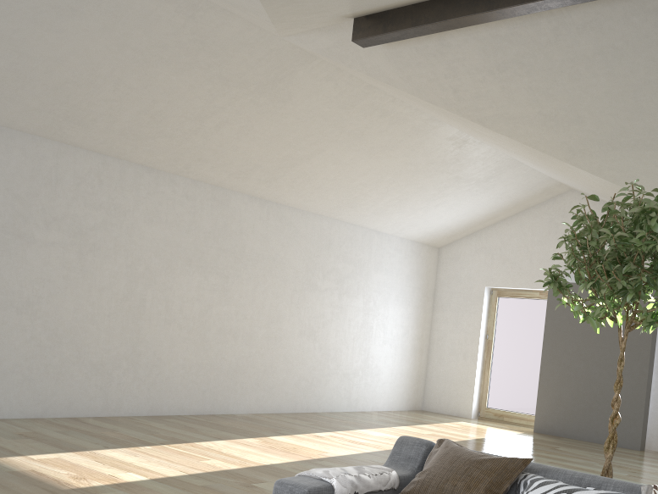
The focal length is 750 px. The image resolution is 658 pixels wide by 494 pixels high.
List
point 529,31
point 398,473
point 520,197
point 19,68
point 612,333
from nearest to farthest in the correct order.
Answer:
point 398,473 → point 529,31 → point 19,68 → point 612,333 → point 520,197

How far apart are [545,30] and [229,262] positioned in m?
5.11

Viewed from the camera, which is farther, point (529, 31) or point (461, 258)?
point (461, 258)

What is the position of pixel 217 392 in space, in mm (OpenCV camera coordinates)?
(-1385, 1804, 9321)

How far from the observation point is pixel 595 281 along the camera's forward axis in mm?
3294

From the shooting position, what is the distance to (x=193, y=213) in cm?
911

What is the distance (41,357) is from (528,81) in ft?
17.6

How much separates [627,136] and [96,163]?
208 inches

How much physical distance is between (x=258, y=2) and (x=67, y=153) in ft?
12.6

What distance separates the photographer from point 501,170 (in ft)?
33.6

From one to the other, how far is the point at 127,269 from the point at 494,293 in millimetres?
6098

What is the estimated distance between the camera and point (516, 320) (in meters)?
11.8

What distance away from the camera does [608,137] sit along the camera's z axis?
6353 millimetres

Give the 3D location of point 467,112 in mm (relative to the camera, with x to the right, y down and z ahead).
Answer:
(1235, -1193, 6814)

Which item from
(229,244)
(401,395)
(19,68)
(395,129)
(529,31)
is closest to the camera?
(529,31)

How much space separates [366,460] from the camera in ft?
22.6

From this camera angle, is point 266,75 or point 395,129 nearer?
point 266,75

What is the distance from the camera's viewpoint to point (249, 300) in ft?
31.9

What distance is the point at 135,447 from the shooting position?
6.49 metres

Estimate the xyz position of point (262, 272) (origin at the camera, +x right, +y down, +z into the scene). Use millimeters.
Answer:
(-859, 337, 9871)

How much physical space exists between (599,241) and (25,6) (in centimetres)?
485

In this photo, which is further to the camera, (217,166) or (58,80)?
(217,166)

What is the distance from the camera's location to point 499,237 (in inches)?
472
